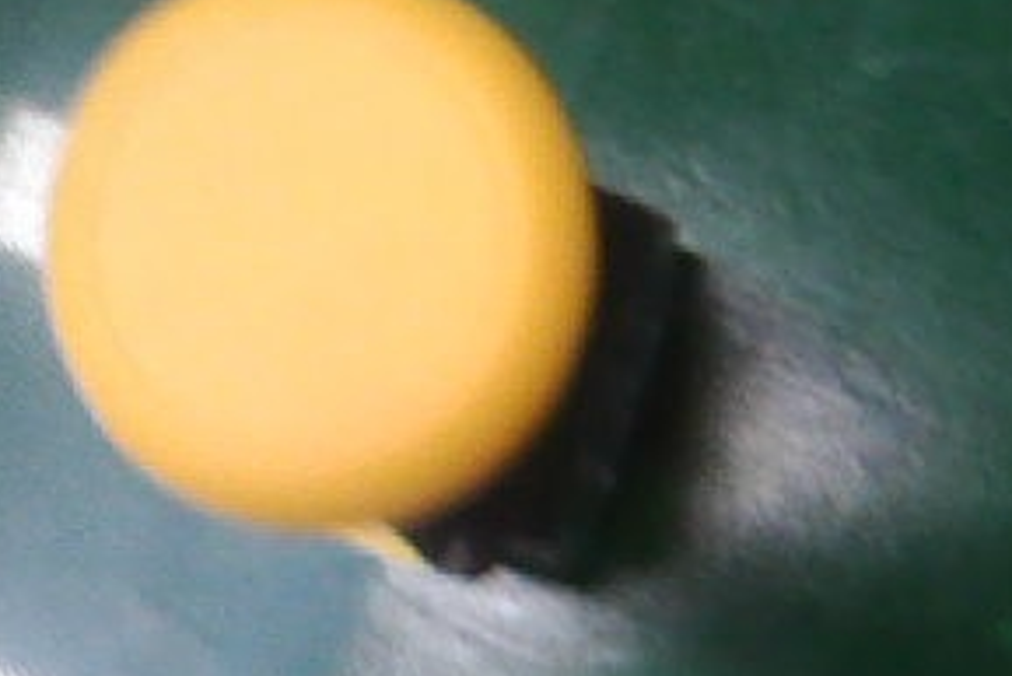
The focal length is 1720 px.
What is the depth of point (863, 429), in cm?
18.4
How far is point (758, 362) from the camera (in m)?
0.186
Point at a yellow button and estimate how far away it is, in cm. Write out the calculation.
Location: (323, 236)
Edges: (53, 204), (598, 281)
Size in pixels = √((598 − 53)² + (281 − 204)²) = 550 px
Physical size ≈ 3.4 cm
Distance from the camera = focal length × physical size ÷ size in pixels = 1720 × 3.4 ÷ 550 = 10.6 cm
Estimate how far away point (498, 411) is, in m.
0.103
